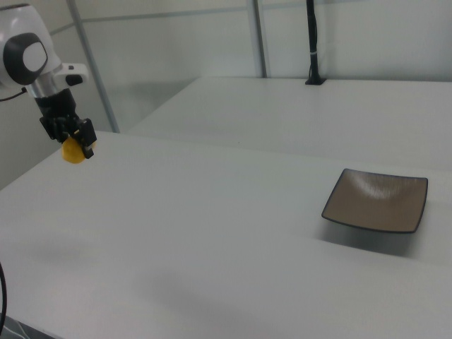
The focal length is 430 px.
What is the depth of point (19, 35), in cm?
78.4
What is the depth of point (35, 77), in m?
0.814
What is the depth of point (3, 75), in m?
0.765
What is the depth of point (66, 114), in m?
0.935
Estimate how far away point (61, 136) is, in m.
1.005
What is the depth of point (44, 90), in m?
0.886
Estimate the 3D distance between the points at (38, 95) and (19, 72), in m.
0.125
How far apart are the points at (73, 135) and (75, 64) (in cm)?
15.6
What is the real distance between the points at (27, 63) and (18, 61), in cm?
1.6
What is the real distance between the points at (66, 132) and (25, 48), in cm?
25.0
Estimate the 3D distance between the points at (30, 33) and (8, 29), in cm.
4.2
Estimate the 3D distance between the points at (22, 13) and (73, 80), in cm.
15.7
